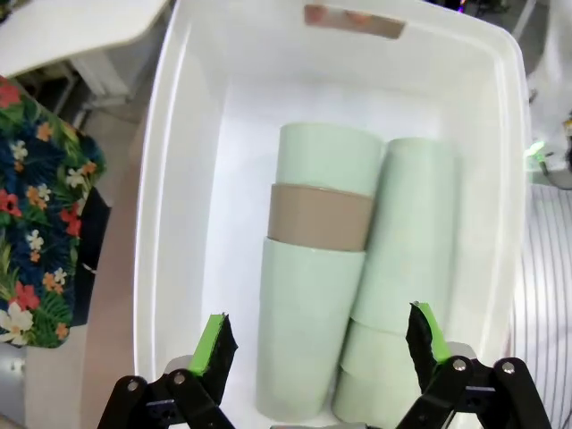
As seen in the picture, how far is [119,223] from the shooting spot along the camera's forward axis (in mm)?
453

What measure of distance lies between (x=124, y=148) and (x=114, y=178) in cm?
19.1

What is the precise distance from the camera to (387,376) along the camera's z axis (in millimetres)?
235

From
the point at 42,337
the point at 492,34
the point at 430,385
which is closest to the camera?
the point at 430,385

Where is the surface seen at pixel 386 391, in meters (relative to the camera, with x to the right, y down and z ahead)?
(0.082, 0.140, 0.234)

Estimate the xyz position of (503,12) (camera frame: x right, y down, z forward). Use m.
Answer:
(1.359, -1.313, 1.395)

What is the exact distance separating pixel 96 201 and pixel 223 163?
0.45m

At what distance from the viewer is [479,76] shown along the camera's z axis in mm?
229

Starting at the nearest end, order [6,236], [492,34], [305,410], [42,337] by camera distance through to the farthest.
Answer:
[492,34] → [305,410] → [6,236] → [42,337]

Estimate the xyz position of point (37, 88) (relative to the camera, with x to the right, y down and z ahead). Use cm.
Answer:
(-196.5, -103.8, 185.3)

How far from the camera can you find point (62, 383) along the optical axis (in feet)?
3.89

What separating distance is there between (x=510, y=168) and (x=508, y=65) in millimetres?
84

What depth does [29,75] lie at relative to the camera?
1743 mm

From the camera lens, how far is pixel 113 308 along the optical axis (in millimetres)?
406

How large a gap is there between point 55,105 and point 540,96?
2.57 metres

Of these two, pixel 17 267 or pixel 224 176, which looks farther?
pixel 17 267

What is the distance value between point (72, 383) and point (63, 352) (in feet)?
0.54

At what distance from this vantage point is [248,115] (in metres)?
0.30

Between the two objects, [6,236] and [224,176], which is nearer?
[224,176]

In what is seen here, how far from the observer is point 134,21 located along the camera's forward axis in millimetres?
688

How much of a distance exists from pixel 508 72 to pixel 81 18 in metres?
1.15

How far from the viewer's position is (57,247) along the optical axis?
0.45 m

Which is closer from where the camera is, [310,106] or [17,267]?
[310,106]
